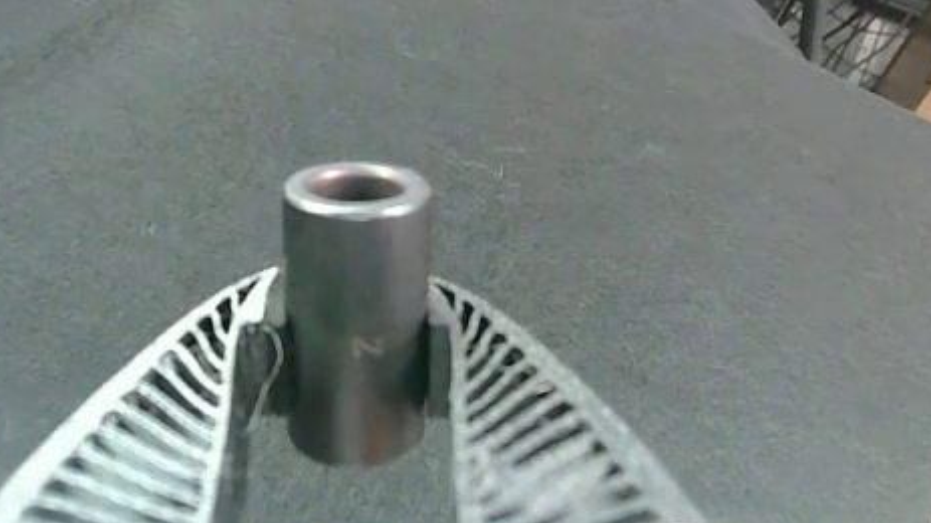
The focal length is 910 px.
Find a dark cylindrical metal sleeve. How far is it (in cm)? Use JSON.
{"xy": [354, 216], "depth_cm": 11.2}
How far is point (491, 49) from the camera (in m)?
0.409
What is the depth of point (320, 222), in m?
0.114
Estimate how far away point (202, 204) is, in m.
0.315
